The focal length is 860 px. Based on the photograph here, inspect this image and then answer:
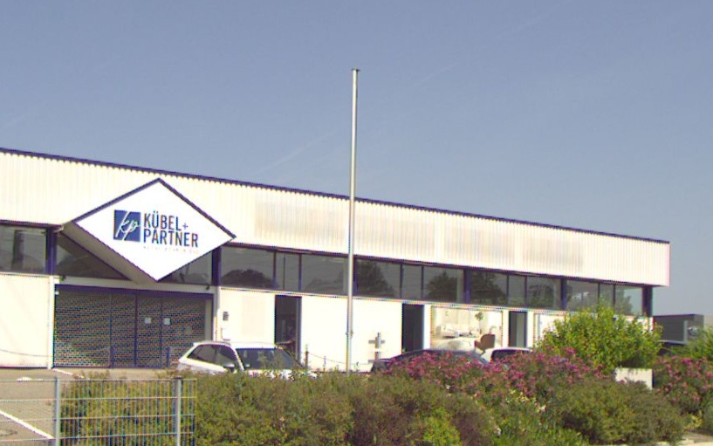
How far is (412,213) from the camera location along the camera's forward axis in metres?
35.4

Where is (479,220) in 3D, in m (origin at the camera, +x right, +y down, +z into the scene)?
(5.11, -0.05, 37.65)

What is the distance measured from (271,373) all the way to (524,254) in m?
28.1

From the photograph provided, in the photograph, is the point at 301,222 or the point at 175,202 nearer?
the point at 175,202

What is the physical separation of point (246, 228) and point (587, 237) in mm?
18196

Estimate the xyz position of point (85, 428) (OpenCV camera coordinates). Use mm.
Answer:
(-3454, 2497, 10478)

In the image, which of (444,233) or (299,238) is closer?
(299,238)

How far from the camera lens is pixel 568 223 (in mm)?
40887

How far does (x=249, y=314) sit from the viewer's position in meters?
30.9

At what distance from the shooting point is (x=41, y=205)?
26.2 metres

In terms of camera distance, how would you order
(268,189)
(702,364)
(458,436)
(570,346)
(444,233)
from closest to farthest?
(458,436) → (570,346) → (702,364) → (268,189) → (444,233)

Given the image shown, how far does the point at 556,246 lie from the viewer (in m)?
40.3

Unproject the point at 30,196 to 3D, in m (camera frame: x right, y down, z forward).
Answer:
(-10.15, -0.85, 26.11)

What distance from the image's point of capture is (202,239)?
93.1 feet

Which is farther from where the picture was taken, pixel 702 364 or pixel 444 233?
pixel 444 233

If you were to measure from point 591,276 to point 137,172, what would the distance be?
962 inches

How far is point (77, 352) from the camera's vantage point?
27.6 metres

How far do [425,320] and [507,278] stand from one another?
10376 millimetres

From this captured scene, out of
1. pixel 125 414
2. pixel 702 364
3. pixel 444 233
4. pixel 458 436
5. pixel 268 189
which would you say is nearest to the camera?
pixel 125 414

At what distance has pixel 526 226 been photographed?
39312 millimetres

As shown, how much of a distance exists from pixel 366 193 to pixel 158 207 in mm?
9345

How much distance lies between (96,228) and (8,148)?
3.53 meters

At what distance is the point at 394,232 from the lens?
34.7 m
